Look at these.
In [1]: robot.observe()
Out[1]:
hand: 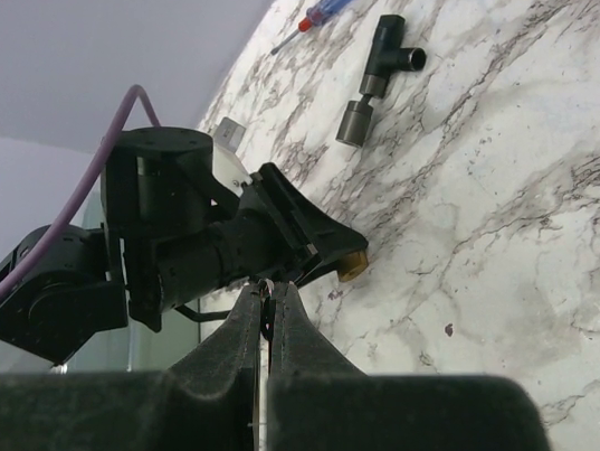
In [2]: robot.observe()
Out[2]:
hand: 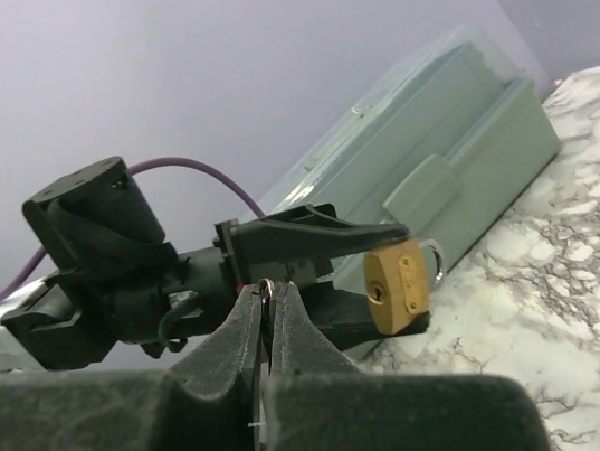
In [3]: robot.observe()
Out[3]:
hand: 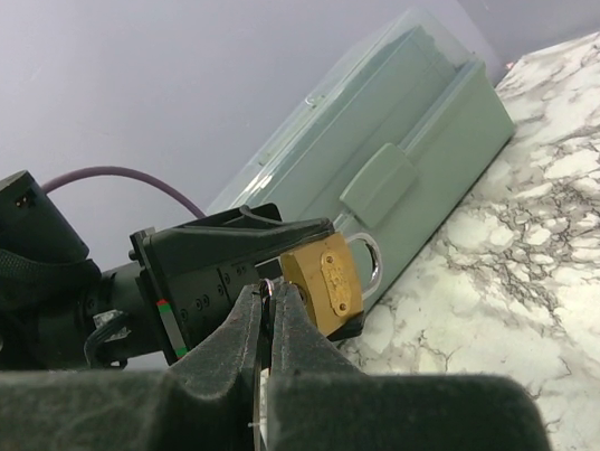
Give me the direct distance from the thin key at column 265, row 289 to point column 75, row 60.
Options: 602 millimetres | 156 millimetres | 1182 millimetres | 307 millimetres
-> 602 millimetres
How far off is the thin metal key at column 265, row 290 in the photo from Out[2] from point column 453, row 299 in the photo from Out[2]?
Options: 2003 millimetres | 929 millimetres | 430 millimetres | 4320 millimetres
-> 430 millimetres
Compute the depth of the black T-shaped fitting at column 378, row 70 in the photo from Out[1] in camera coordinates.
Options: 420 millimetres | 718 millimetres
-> 420 millimetres
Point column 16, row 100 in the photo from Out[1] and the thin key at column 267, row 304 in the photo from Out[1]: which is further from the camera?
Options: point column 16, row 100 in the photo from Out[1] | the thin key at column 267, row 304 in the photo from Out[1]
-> point column 16, row 100 in the photo from Out[1]
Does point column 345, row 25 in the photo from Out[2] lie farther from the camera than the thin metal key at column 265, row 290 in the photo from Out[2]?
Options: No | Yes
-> Yes
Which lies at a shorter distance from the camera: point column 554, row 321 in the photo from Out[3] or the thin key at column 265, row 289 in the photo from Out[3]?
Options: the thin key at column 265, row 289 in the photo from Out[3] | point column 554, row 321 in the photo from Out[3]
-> the thin key at column 265, row 289 in the photo from Out[3]
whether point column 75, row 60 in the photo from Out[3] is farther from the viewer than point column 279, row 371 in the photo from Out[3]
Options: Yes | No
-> Yes
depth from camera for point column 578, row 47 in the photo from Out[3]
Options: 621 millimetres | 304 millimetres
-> 621 millimetres
